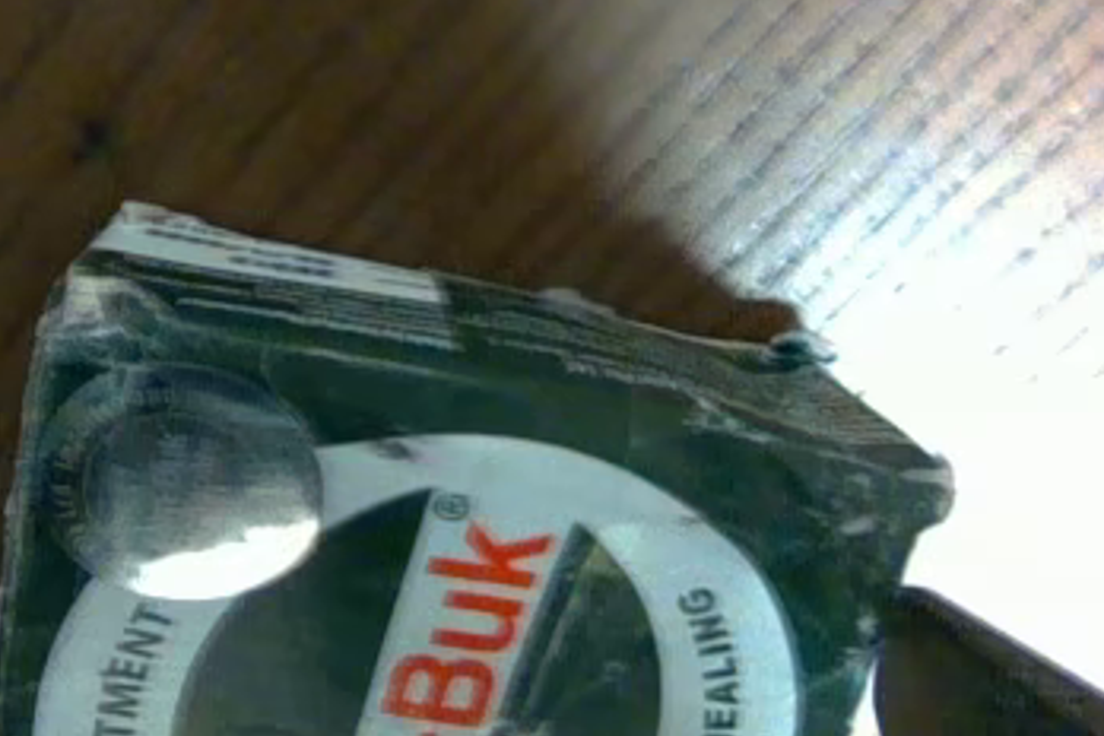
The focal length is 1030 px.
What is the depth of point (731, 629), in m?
0.074
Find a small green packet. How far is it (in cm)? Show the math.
Location: (525, 702)
Opposite edges: (8, 537), (850, 713)
Span in pixels = √((850 - 8)² + (713 - 537)²) = 860 px
True span ≈ 6.2 cm
Depth = focal length × true span / span in pixels = 1030 × 6.2 / 860 = 7.4 cm
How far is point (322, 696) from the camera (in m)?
0.073
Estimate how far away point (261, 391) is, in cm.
6.4
